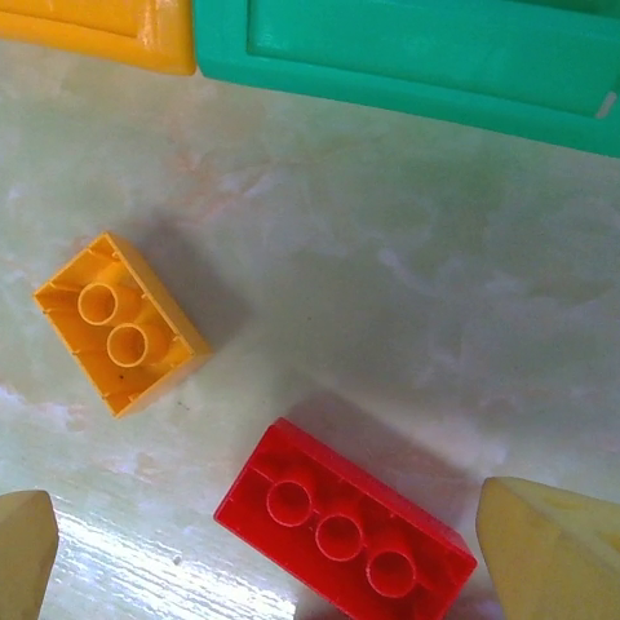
Quick check: fingertips to the orange two-stud brick seen at (x=120, y=323), along the approach axis, how far?
71 mm
Quick check: fingertips to the green bin seen at (x=433, y=52), along the approach axis, how far?
68 mm
Quick check: fingertips to the red brick seen at (x=345, y=523), along the approach axis, how far?
34 mm
The orange two-stud brick seen at (x=120, y=323): lateral and vertical shift needed to align the TCP?
left: 44 mm and up: 3 mm
For alignment with the green bin seen at (x=433, y=52), what lateral step should the arm take?
right: 42 mm
Estimate the sideways and vertical offset of the red brick seen at (x=345, y=523) from the gripper's line of sight.
right: 24 mm and down: 42 mm
